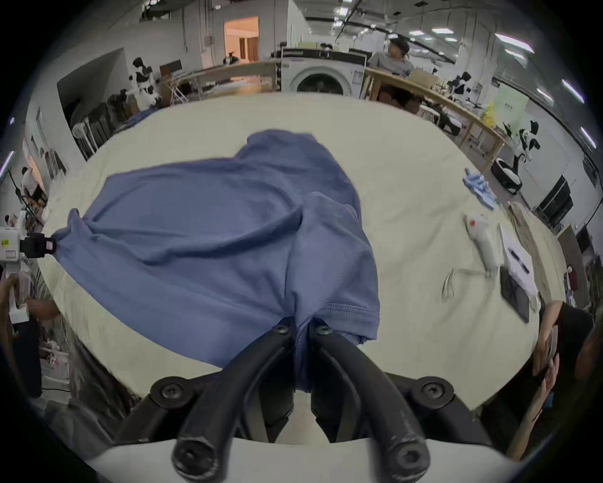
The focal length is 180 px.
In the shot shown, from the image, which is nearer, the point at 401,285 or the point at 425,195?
the point at 401,285

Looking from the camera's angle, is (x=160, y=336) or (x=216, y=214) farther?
(x=216, y=214)

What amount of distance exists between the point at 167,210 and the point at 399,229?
0.40 meters

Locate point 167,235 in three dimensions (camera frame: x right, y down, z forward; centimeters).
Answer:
(-21.2, -0.9, 23.1)

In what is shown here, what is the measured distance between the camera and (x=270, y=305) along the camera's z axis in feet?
0.66

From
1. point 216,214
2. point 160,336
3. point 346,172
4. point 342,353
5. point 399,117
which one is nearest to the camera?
point 342,353

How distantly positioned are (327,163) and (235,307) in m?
0.27

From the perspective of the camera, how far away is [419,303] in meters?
0.18

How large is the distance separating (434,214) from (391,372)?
0.27 metres

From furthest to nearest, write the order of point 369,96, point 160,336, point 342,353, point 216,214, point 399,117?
point 369,96 → point 399,117 → point 216,214 → point 160,336 → point 342,353

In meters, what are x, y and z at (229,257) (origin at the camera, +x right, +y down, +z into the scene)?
(-0.097, 0.021, 0.229)

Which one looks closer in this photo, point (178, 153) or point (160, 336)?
point (160, 336)

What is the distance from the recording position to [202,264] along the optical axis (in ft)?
0.72

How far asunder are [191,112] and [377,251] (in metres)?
0.88

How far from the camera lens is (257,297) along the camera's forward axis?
20.4 centimetres

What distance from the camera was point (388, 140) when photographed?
41.4 cm

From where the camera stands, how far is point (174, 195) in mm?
269

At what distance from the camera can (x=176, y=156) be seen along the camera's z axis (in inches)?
13.07

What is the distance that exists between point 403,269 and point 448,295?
0.274ft

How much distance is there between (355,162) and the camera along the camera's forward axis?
32.7 centimetres

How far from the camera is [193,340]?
17.0 cm

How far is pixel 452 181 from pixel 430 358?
43.6 centimetres

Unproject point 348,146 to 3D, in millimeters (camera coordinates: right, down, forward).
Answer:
(109, -219, 365)
